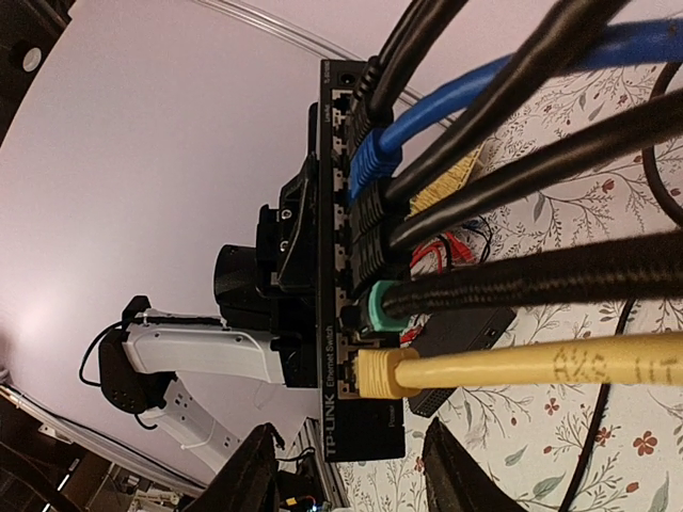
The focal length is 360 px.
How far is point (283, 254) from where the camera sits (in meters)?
0.20

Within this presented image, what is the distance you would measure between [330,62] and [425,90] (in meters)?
0.64

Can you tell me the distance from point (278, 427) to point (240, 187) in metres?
0.53

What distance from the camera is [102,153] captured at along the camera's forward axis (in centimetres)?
62.8

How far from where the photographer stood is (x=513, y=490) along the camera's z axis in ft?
0.76

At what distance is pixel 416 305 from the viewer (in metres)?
0.07

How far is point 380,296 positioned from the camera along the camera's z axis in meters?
0.08

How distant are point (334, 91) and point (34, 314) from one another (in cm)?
86.6

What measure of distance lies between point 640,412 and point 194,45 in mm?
899

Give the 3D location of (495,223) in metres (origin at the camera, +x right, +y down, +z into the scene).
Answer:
(0.201, -0.040, 0.450)

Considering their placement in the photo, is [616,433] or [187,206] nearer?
[616,433]

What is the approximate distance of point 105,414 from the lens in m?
0.66

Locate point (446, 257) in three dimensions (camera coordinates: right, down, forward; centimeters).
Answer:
(14.5, 0.5, 49.7)

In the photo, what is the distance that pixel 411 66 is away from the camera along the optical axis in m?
0.08

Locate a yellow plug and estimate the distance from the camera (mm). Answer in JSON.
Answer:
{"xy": [379, 373], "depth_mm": 77}

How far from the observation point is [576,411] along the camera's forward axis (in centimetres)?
21.9

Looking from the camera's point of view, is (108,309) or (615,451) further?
(108,309)

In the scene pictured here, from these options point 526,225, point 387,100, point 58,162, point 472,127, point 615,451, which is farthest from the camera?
point 58,162
